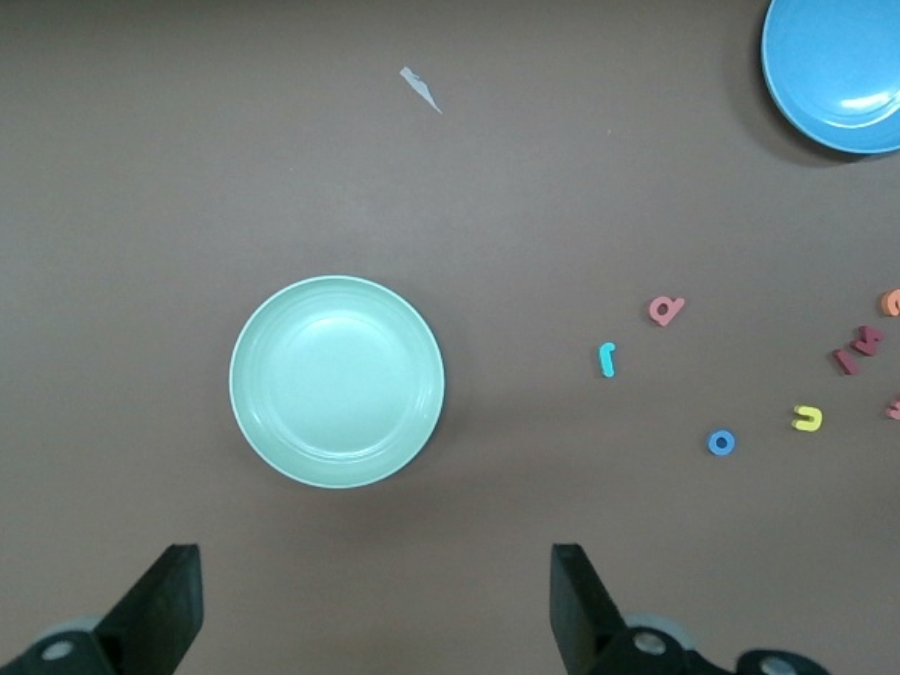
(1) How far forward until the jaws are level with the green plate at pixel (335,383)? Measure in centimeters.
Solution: around 39.9 centimeters
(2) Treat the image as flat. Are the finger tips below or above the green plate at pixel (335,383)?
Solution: below
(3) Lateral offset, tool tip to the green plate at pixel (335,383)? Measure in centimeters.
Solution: 6.5 centimeters left
